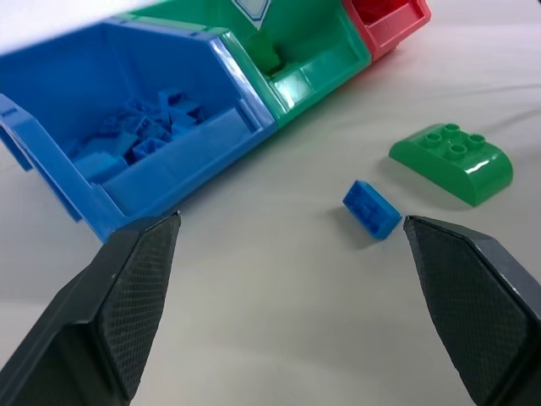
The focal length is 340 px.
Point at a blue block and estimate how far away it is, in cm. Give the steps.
Position in the image: (372, 208)
Edge pixels: (350, 188), (392, 230)
Size in the image = sqrt((392 - 350)**2 + (230 - 188)**2) = 59 px
True size ~ 3.1 cm
Depth = focal length * true size / size in the image = 340 * 3.1 / 59 = 17.9 cm
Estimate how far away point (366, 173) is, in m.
0.21
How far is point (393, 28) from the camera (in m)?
0.29
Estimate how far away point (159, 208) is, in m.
0.17
